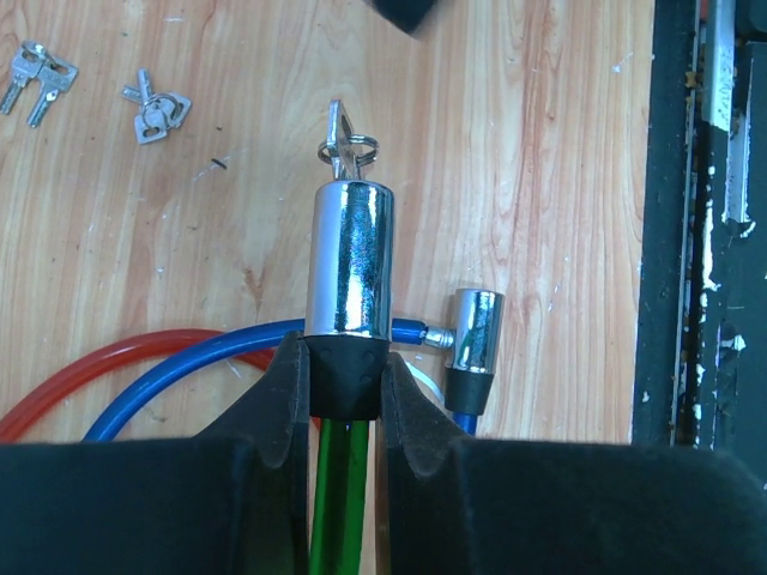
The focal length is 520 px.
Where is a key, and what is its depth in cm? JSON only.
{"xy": [30, 56], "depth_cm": 28.6}
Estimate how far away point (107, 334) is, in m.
0.274
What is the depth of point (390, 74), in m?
0.286
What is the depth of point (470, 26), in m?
0.288
